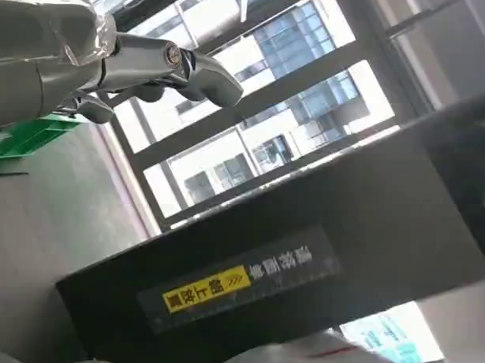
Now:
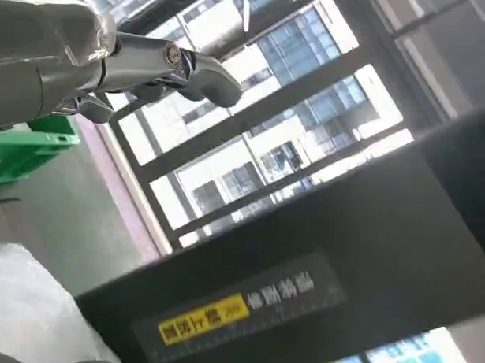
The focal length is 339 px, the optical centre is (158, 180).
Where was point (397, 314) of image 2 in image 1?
[388, 284]
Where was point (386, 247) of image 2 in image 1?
[380, 222]
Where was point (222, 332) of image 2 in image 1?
[224, 301]
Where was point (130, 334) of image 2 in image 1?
[135, 303]
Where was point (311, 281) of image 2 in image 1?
[310, 253]
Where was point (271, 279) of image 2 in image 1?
[272, 252]
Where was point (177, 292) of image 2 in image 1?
[182, 263]
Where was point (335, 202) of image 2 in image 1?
[335, 180]
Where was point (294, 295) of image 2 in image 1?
[293, 266]
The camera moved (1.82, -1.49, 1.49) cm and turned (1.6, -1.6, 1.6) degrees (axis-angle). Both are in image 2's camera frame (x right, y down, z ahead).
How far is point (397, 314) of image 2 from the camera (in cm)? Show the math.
In image 1: (388, 284)
Lens distortion: small
With the camera's turn undone = (388, 284) rotated by (-1.6, 1.6, -1.6) degrees = (407, 290)
Shift in y = 290 - 314 = -24 px
Pixels from centre = 290 - 180 = 110 px
Depth = (focal length * move down - pixels from centre * move ahead) / shift = (339 * (-1.49) - 110 * 1.49) / (-24) = (-505.11 - 163.9) / (-24) = -669.01 / (-24) = 27.9 cm
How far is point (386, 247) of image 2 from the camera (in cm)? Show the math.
In image 1: (380, 222)
Lens distortion: small
With the camera's turn undone = (380, 222) rotated by (-1.6, 1.6, -1.6) degrees = (396, 226)
Shift in y = 226 - 247 = -21 px
Pixels from centre = 226 - 180 = 46 px
Depth = (focal length * move down - pixels from centre * move ahead) / shift = (339 * (-1.49) - 46 * 1.49) / (-21) = (-505.11 - 68.54) / (-21) = -573.65 / (-21) = 27.3 cm
